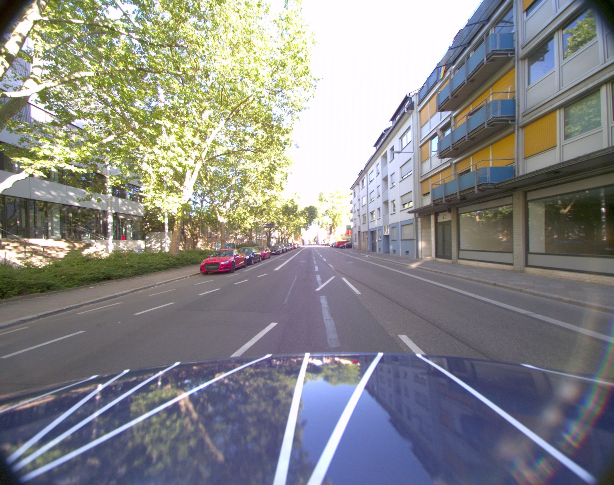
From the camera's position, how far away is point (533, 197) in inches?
334

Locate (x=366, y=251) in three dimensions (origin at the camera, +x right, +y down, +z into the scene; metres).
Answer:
(9.16, 1.38, 33.18)

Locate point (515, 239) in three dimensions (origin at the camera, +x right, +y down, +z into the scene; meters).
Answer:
(8.83, -0.12, 9.11)

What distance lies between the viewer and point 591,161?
5.89 meters

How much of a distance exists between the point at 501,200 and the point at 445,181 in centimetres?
260

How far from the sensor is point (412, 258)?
18.3m

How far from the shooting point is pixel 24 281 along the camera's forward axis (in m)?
6.81

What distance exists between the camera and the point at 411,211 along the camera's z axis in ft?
53.8

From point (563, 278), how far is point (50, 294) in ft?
57.5

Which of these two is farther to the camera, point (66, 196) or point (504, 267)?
point (66, 196)

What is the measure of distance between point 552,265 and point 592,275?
115 cm

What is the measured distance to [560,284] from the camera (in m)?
7.26

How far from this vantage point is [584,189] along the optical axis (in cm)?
689

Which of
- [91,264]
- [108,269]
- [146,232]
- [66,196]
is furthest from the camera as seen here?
[146,232]

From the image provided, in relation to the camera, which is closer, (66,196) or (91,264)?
(91,264)

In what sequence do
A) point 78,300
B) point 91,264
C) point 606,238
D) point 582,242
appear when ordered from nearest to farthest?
point 78,300, point 91,264, point 582,242, point 606,238

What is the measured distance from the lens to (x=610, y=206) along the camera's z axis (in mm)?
12575

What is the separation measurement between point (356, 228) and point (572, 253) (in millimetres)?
29932

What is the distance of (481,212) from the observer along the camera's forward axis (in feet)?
36.3

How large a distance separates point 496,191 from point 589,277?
4.07 meters

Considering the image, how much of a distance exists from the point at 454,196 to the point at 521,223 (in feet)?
9.56

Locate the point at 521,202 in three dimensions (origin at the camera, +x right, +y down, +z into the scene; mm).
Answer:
(8812, -1621, 8847)
